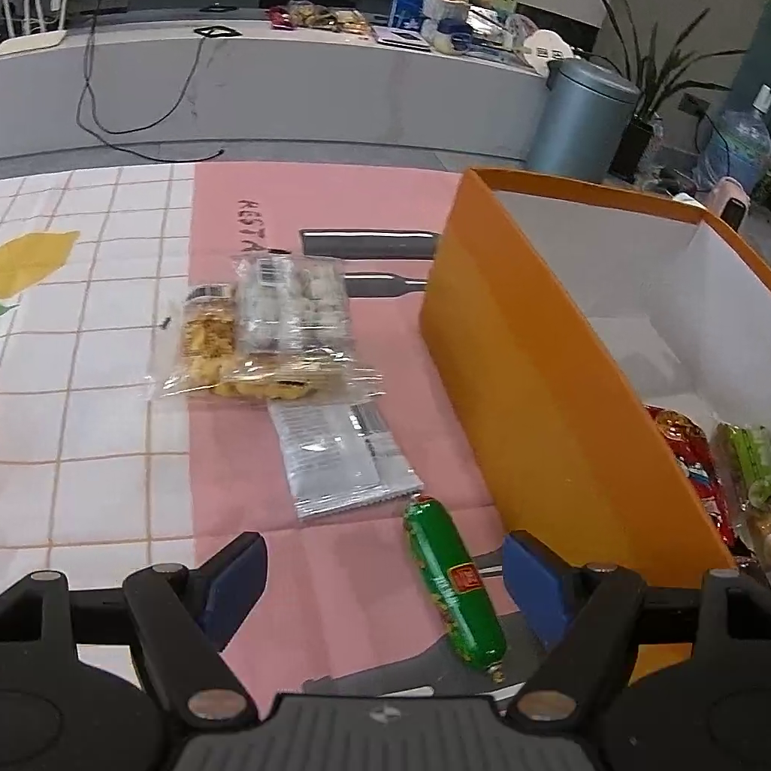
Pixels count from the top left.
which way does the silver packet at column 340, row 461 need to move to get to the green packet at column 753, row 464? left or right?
right
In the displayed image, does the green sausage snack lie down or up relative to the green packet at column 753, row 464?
down
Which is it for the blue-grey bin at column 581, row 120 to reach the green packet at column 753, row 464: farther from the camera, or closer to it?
closer
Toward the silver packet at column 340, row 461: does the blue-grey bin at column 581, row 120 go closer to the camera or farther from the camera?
closer
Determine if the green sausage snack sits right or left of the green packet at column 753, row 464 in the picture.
left
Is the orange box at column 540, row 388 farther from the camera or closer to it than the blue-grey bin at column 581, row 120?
closer
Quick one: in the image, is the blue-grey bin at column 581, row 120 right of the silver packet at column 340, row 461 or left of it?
right
